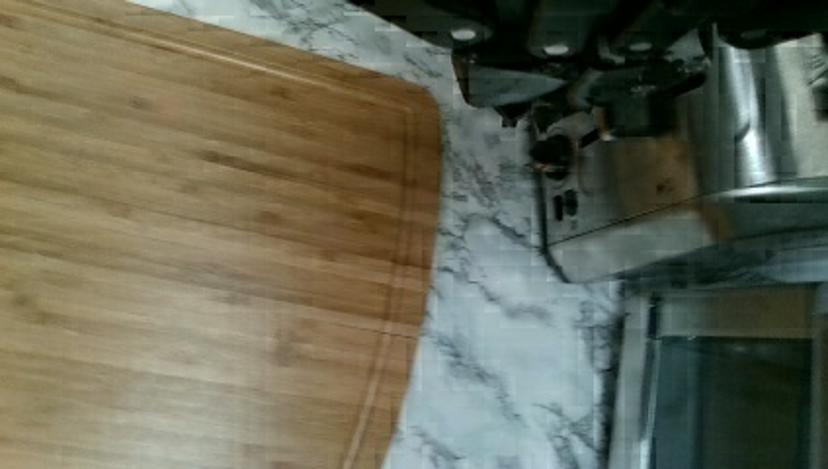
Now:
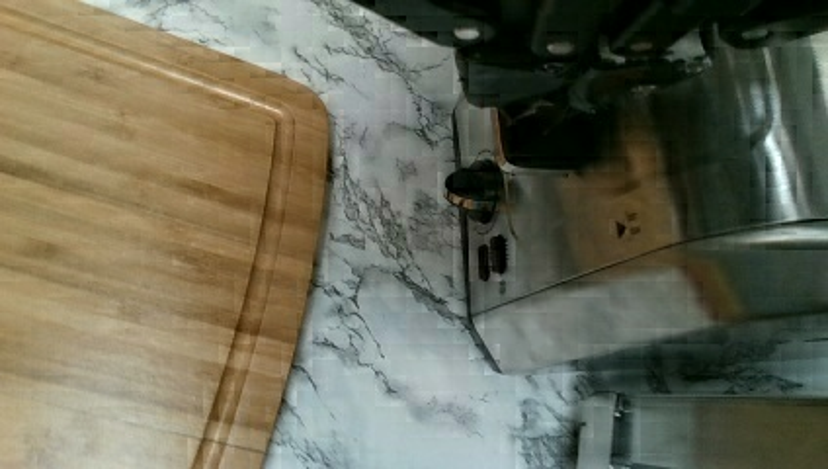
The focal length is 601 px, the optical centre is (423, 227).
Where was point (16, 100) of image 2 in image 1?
[233, 115]
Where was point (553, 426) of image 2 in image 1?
[604, 319]
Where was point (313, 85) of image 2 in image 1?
[421, 81]
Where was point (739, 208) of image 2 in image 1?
[733, 176]
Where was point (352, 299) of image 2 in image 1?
[461, 238]
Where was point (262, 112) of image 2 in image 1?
[394, 110]
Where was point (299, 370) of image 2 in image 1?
[430, 287]
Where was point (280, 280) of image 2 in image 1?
[417, 228]
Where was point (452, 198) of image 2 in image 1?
[535, 164]
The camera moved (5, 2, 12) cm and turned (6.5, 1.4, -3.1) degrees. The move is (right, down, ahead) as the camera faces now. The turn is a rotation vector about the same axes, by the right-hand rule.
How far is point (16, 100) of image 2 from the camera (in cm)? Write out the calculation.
Same point in image 1: (233, 115)
Lens distortion: small
Without the rotation = (233, 115) rotated by (-6.5, -1.4, 3.1) degrees = (224, 173)
Parallax in x = 224 - 16 = 208 px
Pixels from centre = 224 - 423 = -199 px
Depth = (focal length * move right - pixels from centre * move ahead) / parallax = (601 * 5 - (-199) * 12) / 208 = (3005 - (-2388)) / 208 = 5393 / 208 = 25.9 cm
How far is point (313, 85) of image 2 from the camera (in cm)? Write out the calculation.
Same point in image 1: (421, 81)
Lens distortion: small
Without the rotation = (421, 81) rotated by (-6.5, -1.4, 3.1) degrees = (412, 151)
Parallax in x = 412 - 313 = 99 px
Pixels from centre = 412 - 423 = -11 px
Depth = (focal length * move right - pixels from centre * move ahead) / parallax = (601 * 5 - (-11) * 12) / 99 = (3005 - (-132)) / 99 = 3137 / 99 = 31.7 cm
